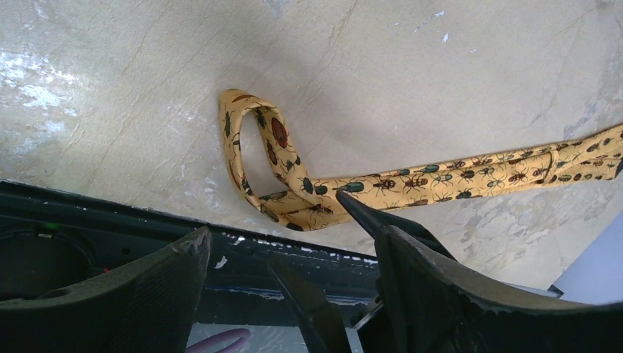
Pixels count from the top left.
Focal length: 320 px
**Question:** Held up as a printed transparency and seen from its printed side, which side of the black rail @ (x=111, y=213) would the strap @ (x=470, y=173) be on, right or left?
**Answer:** right

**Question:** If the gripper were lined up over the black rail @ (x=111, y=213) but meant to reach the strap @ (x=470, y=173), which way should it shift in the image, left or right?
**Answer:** right

